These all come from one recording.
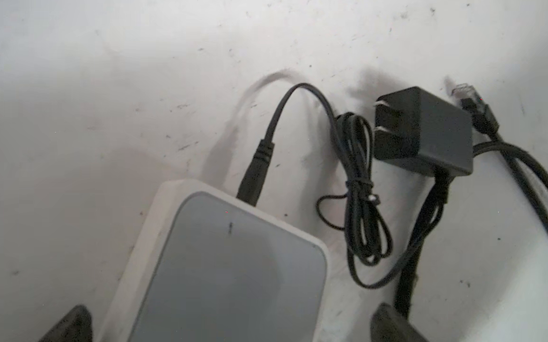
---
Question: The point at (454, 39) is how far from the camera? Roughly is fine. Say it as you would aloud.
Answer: Twenty-five centimetres.

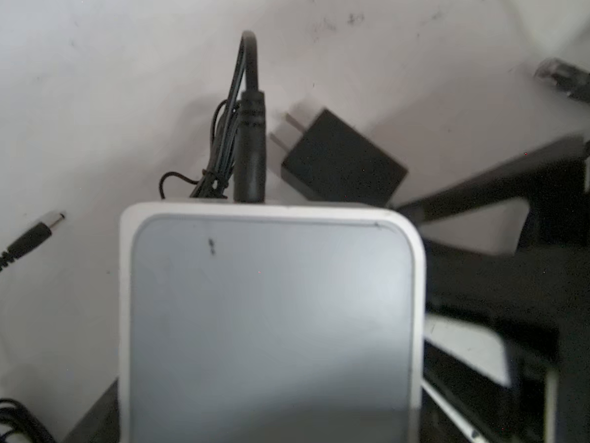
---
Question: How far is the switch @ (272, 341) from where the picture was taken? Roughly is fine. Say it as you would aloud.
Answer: Eight centimetres.

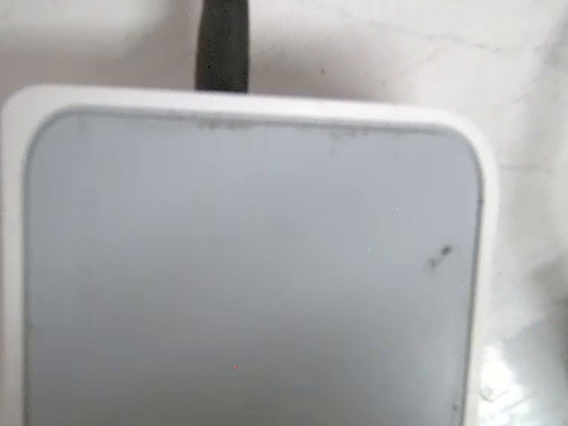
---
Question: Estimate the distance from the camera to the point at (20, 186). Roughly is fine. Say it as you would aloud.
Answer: Seven centimetres.

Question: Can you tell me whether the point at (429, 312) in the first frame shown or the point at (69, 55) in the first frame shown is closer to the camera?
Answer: The point at (69, 55) in the first frame shown.

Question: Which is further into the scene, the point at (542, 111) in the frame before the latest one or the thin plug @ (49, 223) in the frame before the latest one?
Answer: The point at (542, 111) in the frame before the latest one.

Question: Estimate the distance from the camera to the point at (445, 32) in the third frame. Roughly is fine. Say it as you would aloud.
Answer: Ten centimetres.

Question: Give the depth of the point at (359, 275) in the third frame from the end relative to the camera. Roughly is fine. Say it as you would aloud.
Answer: Seventeen centimetres.

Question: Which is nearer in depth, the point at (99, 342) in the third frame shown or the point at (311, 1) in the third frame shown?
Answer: The point at (99, 342) in the third frame shown.

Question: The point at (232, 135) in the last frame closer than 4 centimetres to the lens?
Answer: No.

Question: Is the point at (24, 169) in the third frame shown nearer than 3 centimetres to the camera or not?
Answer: No.

